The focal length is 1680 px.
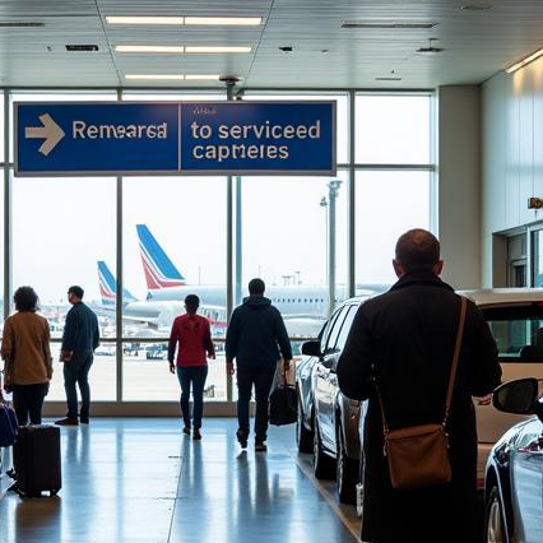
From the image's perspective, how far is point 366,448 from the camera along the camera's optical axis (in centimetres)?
663

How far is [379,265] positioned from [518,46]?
19.2ft

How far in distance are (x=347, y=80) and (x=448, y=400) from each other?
20399 millimetres

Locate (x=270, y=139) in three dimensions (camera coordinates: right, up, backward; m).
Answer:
(-0.01, 1.67, -21.56)

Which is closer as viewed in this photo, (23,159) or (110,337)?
(23,159)

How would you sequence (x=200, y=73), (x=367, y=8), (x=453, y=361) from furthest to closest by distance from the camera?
(x=200, y=73) > (x=367, y=8) > (x=453, y=361)

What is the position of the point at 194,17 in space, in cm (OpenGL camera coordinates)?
(-94, 307, -2048)

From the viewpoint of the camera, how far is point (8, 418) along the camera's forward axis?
1407 cm

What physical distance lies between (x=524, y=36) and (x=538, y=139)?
1.76m

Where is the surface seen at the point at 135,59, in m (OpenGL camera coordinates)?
(-1.96, 3.05, -24.30)

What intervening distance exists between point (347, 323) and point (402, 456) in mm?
7875

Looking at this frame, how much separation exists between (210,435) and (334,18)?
19.0 ft

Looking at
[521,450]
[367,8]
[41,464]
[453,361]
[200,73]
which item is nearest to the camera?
[453,361]

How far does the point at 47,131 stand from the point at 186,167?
1.83m

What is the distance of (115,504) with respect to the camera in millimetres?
13879

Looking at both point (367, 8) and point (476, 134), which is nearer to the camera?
point (367, 8)

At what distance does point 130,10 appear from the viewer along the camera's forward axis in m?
20.1

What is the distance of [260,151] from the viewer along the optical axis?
70.7 ft

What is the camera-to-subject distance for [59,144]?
70.2ft

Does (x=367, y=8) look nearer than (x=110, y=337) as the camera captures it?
Yes

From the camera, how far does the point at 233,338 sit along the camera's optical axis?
1906cm

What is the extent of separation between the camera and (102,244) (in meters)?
27.5

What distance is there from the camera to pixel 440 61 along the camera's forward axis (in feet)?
79.8
